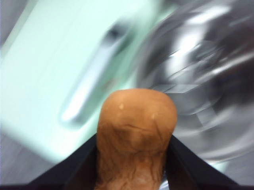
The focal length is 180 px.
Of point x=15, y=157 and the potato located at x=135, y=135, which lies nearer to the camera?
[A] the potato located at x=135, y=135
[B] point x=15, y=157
[A]
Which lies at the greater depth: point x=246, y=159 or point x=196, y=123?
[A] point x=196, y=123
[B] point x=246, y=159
[B]
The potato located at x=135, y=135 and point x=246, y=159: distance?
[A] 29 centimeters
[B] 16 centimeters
[A]
